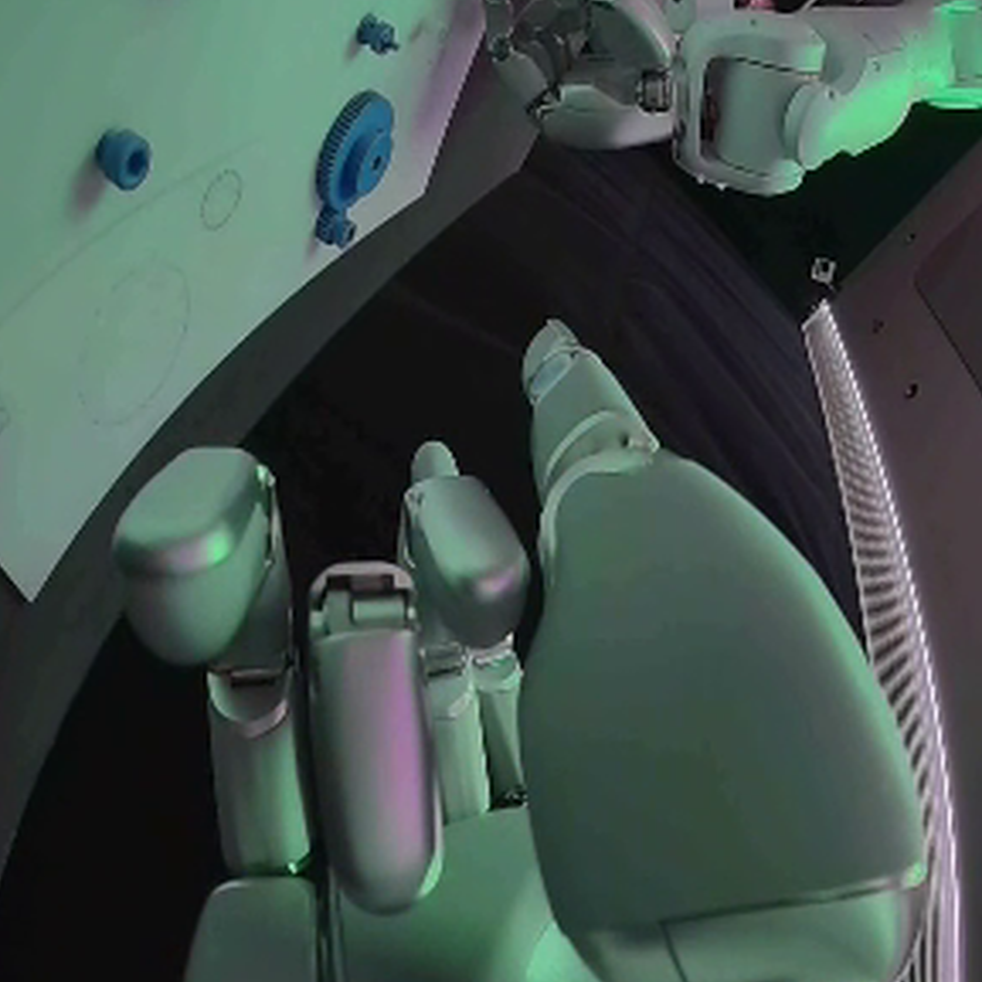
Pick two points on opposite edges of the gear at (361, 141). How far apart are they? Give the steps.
Real size ~ 6.0 cm
Opposite edges: (328, 208), (383, 99)
Size in pixels = sqrt((383 - 328)**2 + (208 - 99)**2) = 122 px
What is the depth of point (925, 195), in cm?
206.6
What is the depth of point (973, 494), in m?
1.300
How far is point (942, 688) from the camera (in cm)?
115.4
